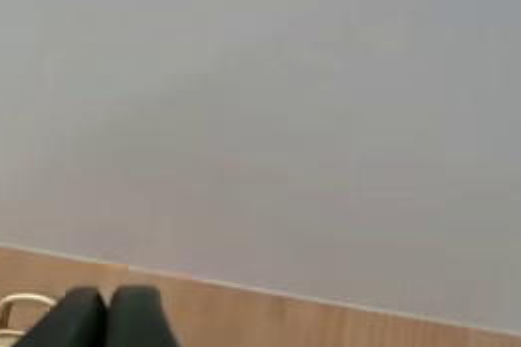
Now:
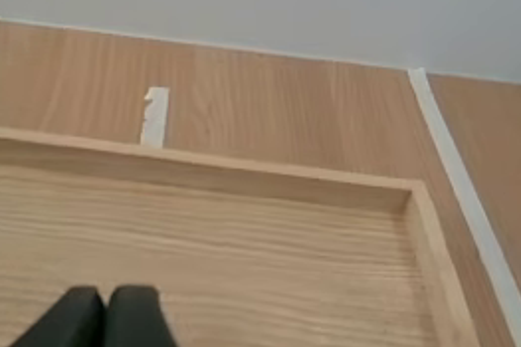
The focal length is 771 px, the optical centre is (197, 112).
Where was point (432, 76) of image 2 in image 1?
out of view
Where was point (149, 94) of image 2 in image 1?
out of view
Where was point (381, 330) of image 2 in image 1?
out of view
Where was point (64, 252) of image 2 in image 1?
out of view
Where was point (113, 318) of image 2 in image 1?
on the gripper
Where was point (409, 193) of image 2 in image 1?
out of view
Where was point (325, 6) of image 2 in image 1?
out of view
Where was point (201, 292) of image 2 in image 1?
out of view
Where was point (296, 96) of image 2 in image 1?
out of view
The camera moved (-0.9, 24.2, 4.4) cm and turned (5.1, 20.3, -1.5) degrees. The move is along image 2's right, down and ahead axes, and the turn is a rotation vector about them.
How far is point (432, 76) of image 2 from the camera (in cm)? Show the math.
Same point in image 1: out of view, so can't triangulate
Depth ~ 49.9 cm
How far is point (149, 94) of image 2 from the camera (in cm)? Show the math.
Same point in image 1: out of view, so can't triangulate
Depth ~ 44.1 cm
